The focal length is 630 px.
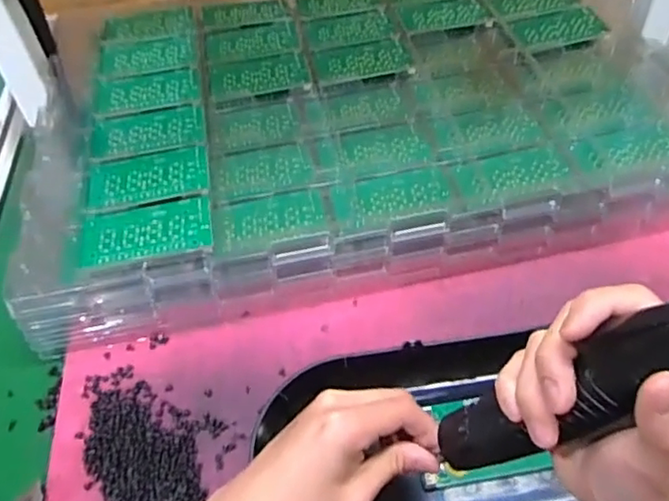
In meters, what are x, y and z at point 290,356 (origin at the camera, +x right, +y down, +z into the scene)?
(-0.036, 0.087, 0.533)

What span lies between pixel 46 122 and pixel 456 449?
533mm

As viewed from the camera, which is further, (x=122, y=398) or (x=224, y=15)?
(x=224, y=15)

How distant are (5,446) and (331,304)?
278 millimetres

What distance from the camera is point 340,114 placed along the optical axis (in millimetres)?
645

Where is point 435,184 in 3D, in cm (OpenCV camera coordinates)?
(9.5, -6.2, 57.6)

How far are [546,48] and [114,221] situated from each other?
486mm

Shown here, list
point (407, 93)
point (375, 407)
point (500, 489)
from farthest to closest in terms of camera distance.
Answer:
point (407, 93), point (500, 489), point (375, 407)

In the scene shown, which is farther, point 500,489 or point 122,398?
point 122,398

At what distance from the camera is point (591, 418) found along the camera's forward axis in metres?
0.28

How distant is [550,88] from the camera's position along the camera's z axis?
64.9 centimetres

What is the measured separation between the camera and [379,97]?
0.67 m

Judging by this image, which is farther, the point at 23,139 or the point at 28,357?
the point at 23,139

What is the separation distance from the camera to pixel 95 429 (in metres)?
0.50

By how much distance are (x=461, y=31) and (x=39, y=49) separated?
48.4cm

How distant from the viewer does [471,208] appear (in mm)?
551

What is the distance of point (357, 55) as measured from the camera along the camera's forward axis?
70.0 centimetres

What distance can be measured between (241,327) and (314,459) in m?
0.21

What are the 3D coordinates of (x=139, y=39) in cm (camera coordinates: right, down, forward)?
(-23.0, -25.1, 74.5)

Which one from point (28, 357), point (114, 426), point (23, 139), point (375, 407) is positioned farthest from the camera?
point (23, 139)

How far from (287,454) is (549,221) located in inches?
12.37

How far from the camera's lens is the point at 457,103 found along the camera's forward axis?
0.64 meters

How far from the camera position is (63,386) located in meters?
0.53
